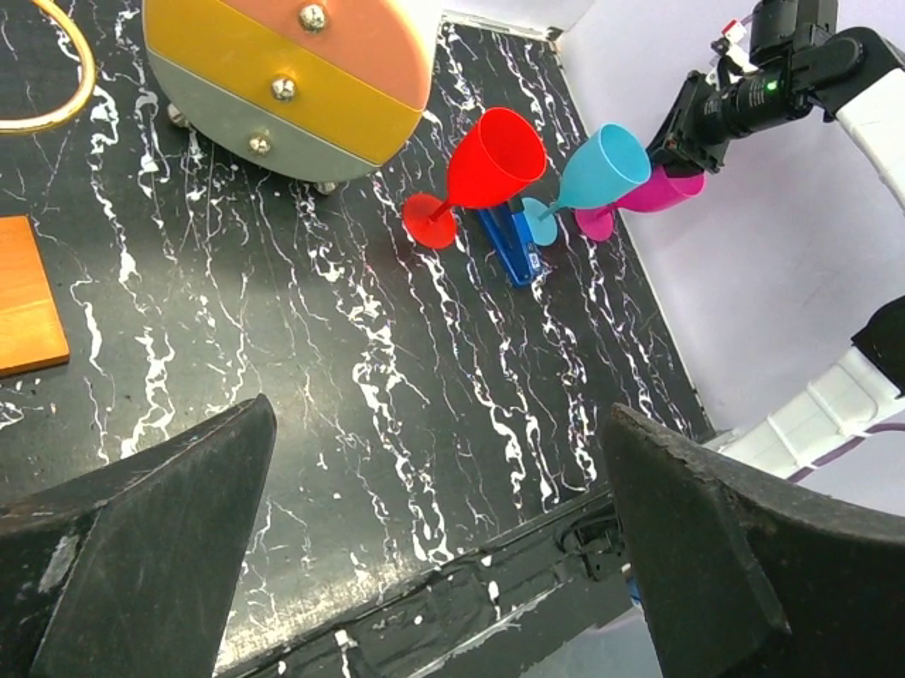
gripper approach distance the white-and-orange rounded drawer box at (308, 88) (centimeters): 38
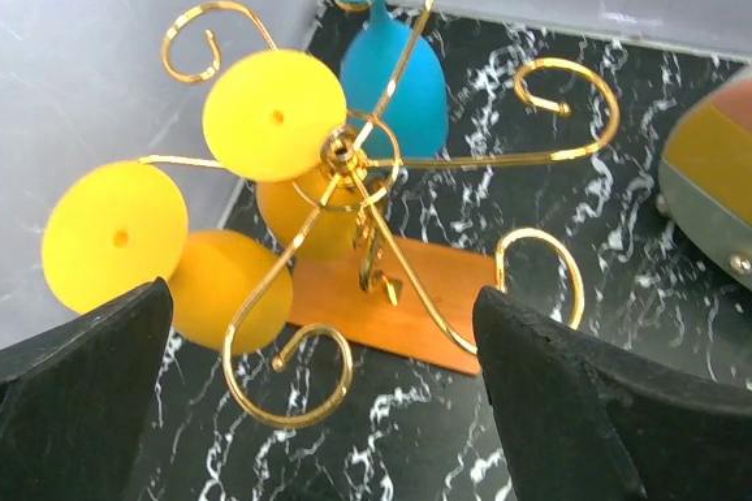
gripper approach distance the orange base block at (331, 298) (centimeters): 21
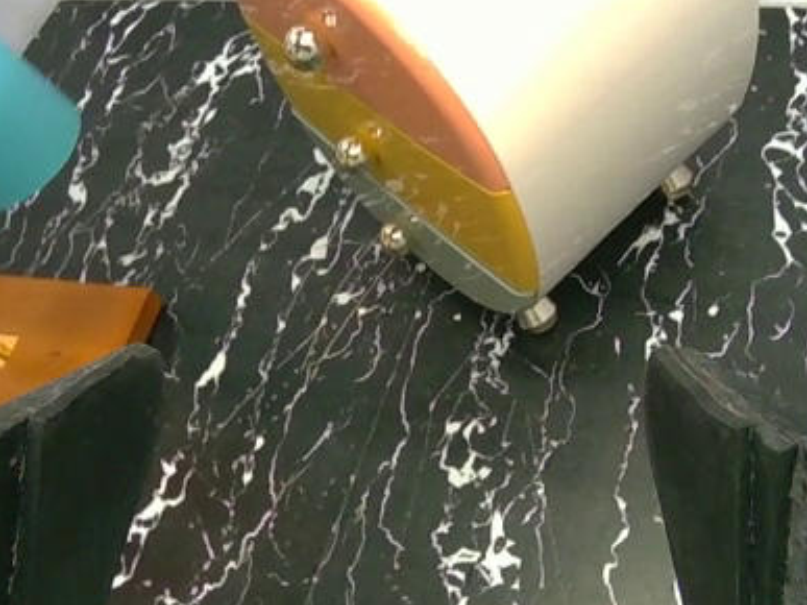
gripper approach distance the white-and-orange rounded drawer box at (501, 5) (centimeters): 20
